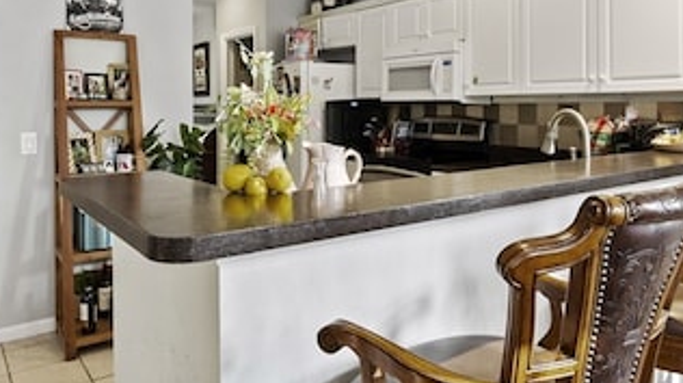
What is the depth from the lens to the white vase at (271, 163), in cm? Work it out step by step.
Edge pixels: (264, 146), (283, 193)
True size parallel to the image plane ≈ 12.5 cm
Size in pixels = sqrt((283 - 264)^2 + (193 - 146)^2) = 51 px
Focal length ≈ 580 px
Distance = focal length * true size / size in pixels = 580 * 12.5 / 51 = 142.2 cm
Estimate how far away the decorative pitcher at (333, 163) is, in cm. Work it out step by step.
Edge pixels: (306, 166), (364, 166)
True size parallel to the image plane ≈ 15.7 cm
Size in pixels = 364 - 306 = 58 px
Distance = focal length * true size / size in pixels = 580 * 15.7 / 58 = 157.0 cm
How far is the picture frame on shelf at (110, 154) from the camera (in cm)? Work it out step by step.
Edge pixels: (112, 130), (112, 172)
True size parallel to the image plane ≈ 24.3 cm
Size in pixels = 172 - 130 = 42 px
Distance = focal length * true size / size in pixels = 580 * 24.3 / 42 = 335.6 cm
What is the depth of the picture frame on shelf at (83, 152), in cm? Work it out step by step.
Edge pixels: (81, 131), (80, 173)
True size parallel to the image plane ≈ 23.7 cm
Size in pixels = sqrt((81 - 80)^2 + (173 - 131)^2) = 42 px
Distance = focal length * true size / size in pixels = 580 * 23.7 / 42 = 327.3 cm
